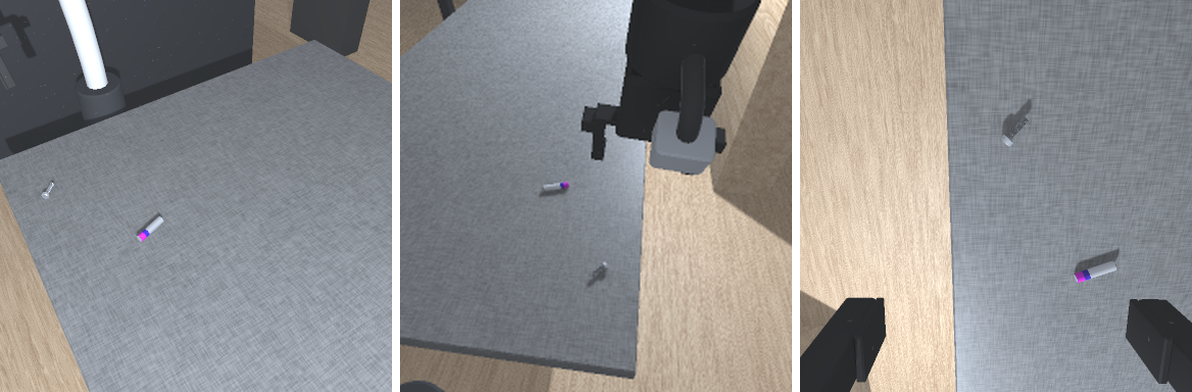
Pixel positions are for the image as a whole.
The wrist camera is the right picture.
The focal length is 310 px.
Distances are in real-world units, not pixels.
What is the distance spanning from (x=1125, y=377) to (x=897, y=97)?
942 millimetres

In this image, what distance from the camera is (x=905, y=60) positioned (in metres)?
0.964

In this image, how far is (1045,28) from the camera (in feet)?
0.822

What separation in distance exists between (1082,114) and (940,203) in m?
0.938

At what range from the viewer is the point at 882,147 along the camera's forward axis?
105.7cm

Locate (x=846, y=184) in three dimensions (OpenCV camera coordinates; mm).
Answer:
(-534, -42, 1089)

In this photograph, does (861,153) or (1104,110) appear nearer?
(1104,110)

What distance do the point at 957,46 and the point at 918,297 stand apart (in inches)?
49.24

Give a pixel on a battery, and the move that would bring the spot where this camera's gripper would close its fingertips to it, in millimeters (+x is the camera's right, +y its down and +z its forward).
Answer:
(1095, 272), offset (103, 41, 238)

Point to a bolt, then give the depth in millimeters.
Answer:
[1013,131], 272 millimeters

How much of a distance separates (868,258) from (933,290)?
0.986ft

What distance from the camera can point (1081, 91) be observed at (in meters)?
0.274

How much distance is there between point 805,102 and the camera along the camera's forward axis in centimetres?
96.6

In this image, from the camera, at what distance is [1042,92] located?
270mm

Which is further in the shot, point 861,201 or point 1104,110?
point 861,201

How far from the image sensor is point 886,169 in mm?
1090

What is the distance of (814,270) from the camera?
1206 millimetres

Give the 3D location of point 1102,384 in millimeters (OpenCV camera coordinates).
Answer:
(144, 256, 435)
